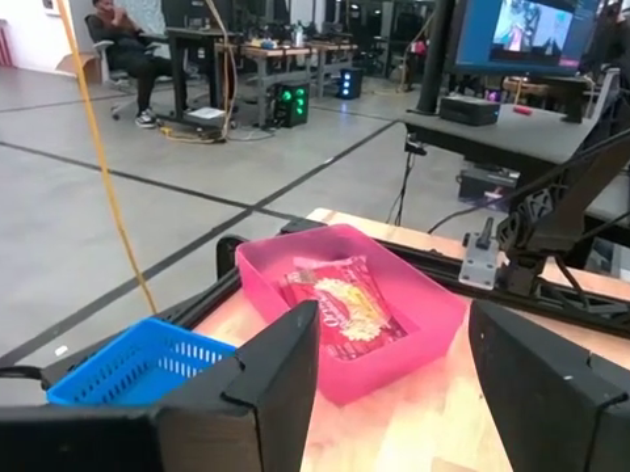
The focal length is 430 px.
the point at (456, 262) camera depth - 0.65 m
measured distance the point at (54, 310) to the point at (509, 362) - 2.09 m
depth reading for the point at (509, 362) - 0.08 m
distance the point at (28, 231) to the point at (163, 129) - 2.17 m
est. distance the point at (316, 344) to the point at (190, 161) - 3.69 m
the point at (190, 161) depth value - 3.59 m
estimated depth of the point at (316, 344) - 0.10 m
